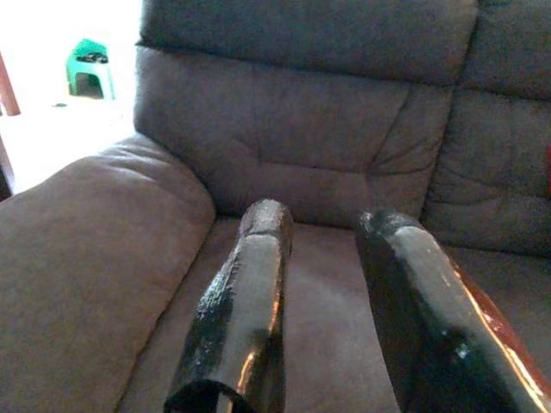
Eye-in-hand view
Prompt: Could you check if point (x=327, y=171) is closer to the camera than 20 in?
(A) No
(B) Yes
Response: (A)

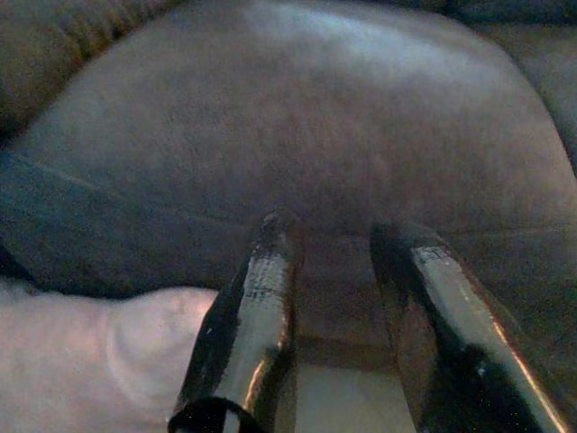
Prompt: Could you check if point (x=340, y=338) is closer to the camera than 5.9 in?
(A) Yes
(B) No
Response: (B)

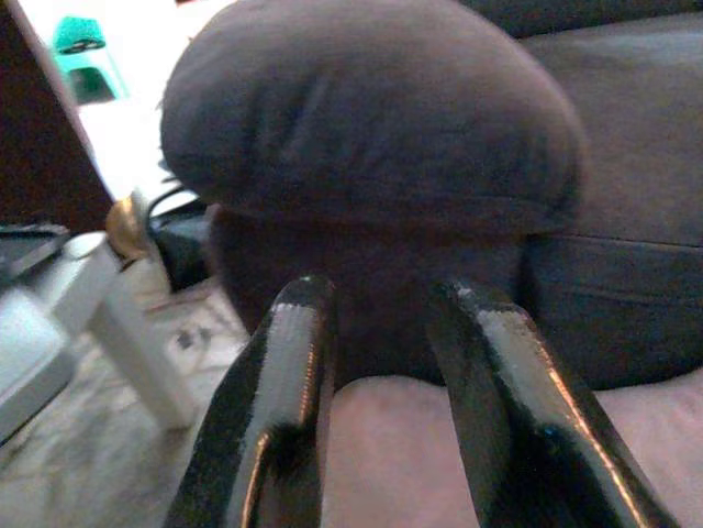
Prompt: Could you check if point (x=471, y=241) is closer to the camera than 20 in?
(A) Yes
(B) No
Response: (A)

